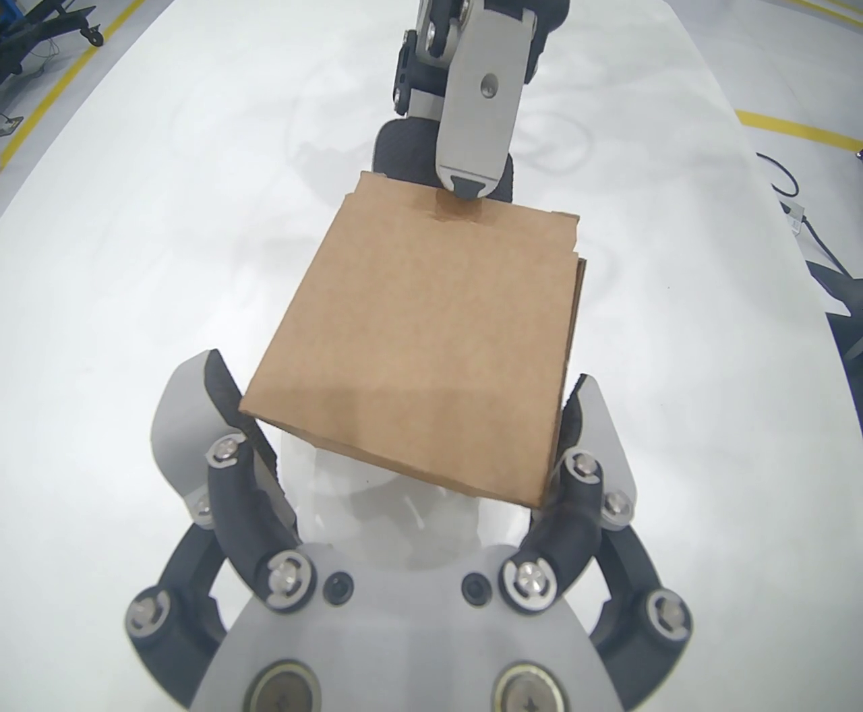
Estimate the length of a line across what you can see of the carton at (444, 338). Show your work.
Physical size ≈ 8.2 cm
Endpoints: (289, 305), (566, 364)
Size in the image = sqrt((566 - 289)^2 + (364 - 305)^2) = 283 px
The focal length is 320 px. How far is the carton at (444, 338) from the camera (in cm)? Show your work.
Depth = focal length * physical size / size in the image = 320 * 8.2 / 283 = 9.3 cm
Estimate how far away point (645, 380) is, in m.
0.175
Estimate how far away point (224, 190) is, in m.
0.216
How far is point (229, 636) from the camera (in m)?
0.050
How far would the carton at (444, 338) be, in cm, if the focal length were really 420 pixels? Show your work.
Depth = focal length * physical size / size in the image = 420 * 8.2 / 283 = 12.2 cm
